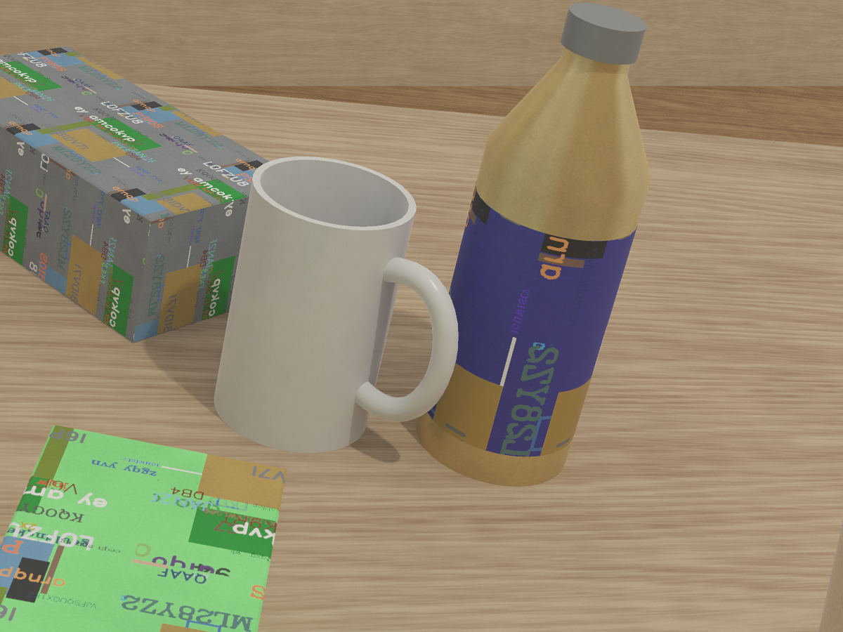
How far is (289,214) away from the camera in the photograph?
602 mm

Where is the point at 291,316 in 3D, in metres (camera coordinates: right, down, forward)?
(-0.051, 0.000, 0.618)

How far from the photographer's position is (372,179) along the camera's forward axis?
65.4 cm

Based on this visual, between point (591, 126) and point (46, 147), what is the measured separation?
0.838ft

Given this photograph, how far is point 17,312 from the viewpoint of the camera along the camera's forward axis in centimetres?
69.8

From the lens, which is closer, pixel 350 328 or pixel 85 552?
pixel 85 552

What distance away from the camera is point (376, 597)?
0.58 metres

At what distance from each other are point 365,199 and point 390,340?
10.7 centimetres

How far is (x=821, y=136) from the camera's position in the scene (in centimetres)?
381.3

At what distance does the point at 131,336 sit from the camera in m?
0.69

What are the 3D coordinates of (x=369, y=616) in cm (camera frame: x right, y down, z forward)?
(-1.8, 10.6, 56.6)

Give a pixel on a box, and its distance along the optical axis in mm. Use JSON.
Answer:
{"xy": [118, 194], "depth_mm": 681}

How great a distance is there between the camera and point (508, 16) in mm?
3555

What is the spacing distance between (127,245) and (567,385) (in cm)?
19.7

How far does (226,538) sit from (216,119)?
0.50m

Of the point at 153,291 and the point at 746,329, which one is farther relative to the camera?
the point at 746,329

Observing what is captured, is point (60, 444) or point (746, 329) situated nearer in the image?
point (60, 444)

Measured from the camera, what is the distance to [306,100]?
0.99 m
